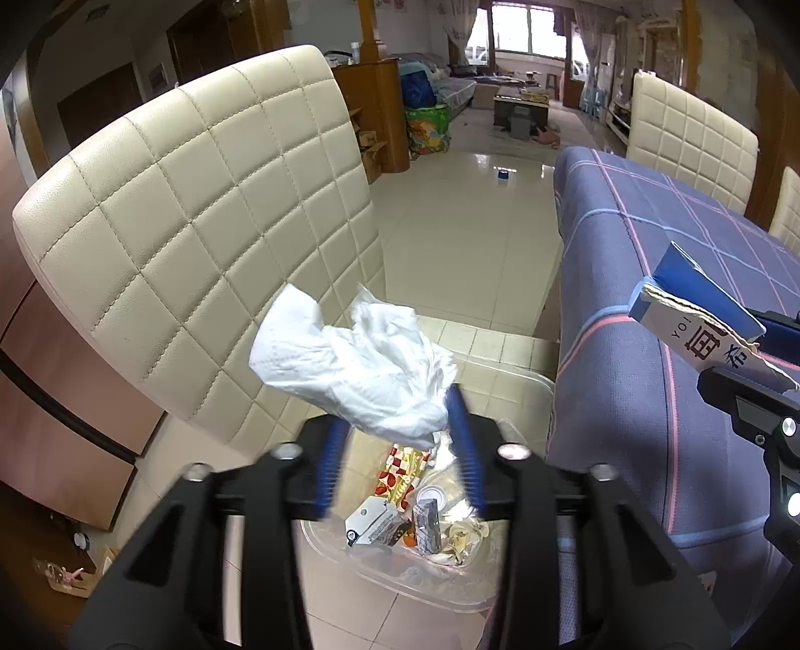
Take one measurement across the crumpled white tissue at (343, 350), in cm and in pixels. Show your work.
Physical size ≈ 6.7 cm
Endpoints: (265, 317), (445, 395)
Size in pixels = √((445 - 265)² + (395 - 317)²) = 196 px
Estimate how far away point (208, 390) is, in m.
0.25
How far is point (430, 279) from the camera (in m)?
1.36
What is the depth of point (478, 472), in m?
0.07
